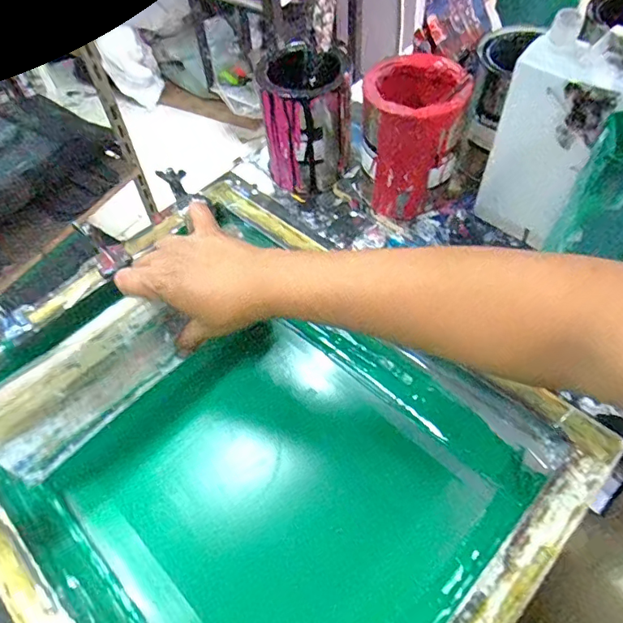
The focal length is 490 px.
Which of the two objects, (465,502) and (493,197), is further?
(493,197)

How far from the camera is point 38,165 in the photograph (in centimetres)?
128.5

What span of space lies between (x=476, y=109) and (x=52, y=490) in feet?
1.93

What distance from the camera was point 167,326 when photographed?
0.45m

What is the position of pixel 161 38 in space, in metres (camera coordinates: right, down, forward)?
(-0.632, -1.146, 2.074)

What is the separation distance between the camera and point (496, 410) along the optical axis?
0.44m

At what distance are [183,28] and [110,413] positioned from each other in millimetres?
2036

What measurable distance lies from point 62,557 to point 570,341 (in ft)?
1.37

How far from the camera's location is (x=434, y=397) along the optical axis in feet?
1.50

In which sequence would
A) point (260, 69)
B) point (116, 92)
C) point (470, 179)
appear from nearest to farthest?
1. point (260, 69)
2. point (470, 179)
3. point (116, 92)

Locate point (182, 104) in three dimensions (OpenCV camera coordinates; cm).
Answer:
(-58.5, -93.7, 223.3)

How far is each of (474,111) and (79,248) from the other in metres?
0.99

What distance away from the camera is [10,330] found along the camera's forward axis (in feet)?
1.62

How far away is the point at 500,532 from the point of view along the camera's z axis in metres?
0.39

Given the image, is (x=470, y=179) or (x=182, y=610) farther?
(x=470, y=179)

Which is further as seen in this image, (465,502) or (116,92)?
(116,92)

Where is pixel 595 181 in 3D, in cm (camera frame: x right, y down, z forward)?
(23.1, -10.6, 40.2)

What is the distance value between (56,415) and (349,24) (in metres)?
1.89

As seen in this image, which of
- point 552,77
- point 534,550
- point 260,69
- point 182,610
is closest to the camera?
point 534,550

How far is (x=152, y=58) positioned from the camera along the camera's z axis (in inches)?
83.58

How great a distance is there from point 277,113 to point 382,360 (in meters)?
0.31

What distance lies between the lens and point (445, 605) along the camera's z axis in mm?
364

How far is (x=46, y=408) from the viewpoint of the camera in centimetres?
39.6
